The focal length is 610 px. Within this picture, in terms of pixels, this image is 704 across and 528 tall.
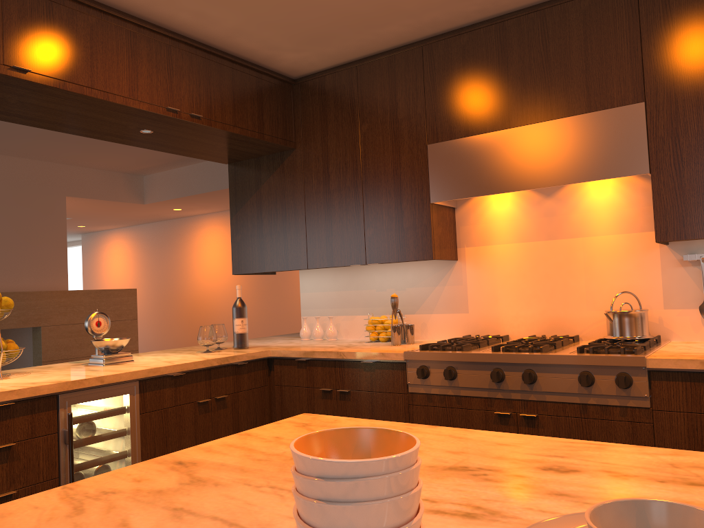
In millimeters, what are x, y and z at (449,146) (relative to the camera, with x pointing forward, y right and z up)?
(3220, 514, 623)

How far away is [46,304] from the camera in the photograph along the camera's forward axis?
720 centimetres

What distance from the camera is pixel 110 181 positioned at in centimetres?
823

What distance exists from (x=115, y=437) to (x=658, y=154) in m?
2.67

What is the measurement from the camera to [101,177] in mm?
8123

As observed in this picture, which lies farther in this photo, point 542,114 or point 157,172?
point 157,172

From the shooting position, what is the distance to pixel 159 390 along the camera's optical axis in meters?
2.86

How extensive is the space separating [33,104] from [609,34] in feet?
8.62

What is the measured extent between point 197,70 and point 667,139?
230cm

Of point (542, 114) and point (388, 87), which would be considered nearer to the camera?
point (542, 114)

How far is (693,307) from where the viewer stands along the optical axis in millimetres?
2836

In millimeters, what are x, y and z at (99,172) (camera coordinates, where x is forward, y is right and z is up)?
(8106, -3359, 1220)

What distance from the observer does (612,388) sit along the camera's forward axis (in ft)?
7.93

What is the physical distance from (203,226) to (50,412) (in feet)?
25.3

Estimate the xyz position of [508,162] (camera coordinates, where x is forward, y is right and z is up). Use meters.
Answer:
(3.04, 0.78, 0.50)

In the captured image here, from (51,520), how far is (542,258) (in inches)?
110

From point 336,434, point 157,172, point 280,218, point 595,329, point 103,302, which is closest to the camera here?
point 336,434

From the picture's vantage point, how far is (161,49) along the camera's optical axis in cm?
302

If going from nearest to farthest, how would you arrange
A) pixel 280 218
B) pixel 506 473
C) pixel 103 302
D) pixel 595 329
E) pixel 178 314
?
pixel 506 473, pixel 595 329, pixel 280 218, pixel 103 302, pixel 178 314

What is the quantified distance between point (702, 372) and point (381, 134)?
2.01 m

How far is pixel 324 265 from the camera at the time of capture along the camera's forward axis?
3691mm

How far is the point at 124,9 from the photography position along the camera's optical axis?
2.85 m

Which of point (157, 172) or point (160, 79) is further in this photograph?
point (157, 172)
